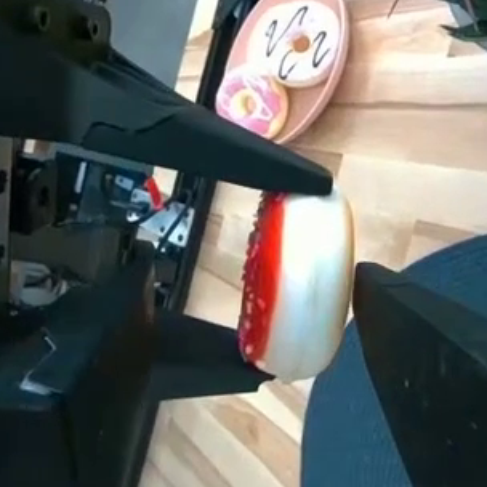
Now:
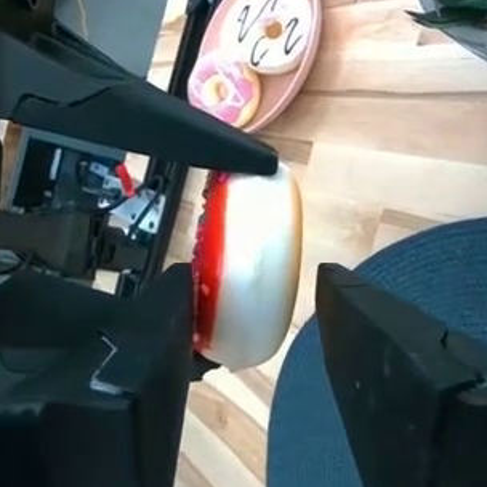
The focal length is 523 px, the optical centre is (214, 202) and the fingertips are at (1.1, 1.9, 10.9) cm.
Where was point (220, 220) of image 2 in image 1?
[277, 238]
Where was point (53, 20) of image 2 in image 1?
[109, 48]
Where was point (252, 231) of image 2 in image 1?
[307, 249]
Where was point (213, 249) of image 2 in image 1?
[269, 265]
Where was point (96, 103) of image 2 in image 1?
[162, 130]
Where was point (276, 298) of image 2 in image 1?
[330, 312]
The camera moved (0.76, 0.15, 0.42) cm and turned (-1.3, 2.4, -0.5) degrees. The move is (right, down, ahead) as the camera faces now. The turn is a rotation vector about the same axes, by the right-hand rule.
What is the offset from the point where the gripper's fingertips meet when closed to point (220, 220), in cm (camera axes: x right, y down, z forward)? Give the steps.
In image 1: (277, 238)
Lens distortion: small
Without the rotation = (277, 238) rotated by (1.3, -2.4, 0.5) degrees = (255, 226)
Parallax in x = 255 - 220 = 35 px
Pixels from centre = 255 - 214 = 41 px
Depth = (focal length * move right - pixels from centre * move ahead) / parallax = (523 * 0.76 - 41 * 0.42) / 35 = (397.48 - 17.22) / 35 = 380.26 / 35 = 10.9 cm
Right of the camera = (x - centre x) * depth / focal length = (220 - 214) * 10.9 / 523 = 0.1 cm
Down from the camera = (y - centre y) * depth / focal length = (220 - 202) * 10.9 / 523 = 0.4 cm
From the fingertips = (right, down, depth) - fingertips = (0.1, 0.4, 10.9) - (1.1, 1.9, 10.9) = (-1.0, -1.5, 0.0) cm
Would closing now pinch that exact spot? maybe
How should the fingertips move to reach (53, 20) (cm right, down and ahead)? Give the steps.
In image 1: (109, 48)
Lens distortion: small
Without the rotation = (109, 48) rotated by (1.3, -2.4, 0.5) degrees = (87, 32)
Parallax in x = 87 - 53 = 34 px
Pixels from centre = 87 - 214 = -127 px
Depth = (focal length * move right - pixels from centre * move ahead) / parallax = (523 * 0.76 - (-127) * 0.42) / 34 = (397.48 - (-53.34)) / 34 = 450.82 / 34 = 13.3 cm
Right of the camera = (x - centre x) * depth / focal length = (53 - 214) * 13.3 / 523 = -4.1 cm
Down from the camera = (y - centre y) * depth / focal length = (20 - 202) * 13.3 / 523 = -4.6 cm
From the fingertips = (right, down, depth) - fingertips = (-4.1, -4.6, 13.3) - (1.1, 1.9, 10.9) = (-5.2, -6.5, 2.4) cm
Would closing now pinch that exact spot? no
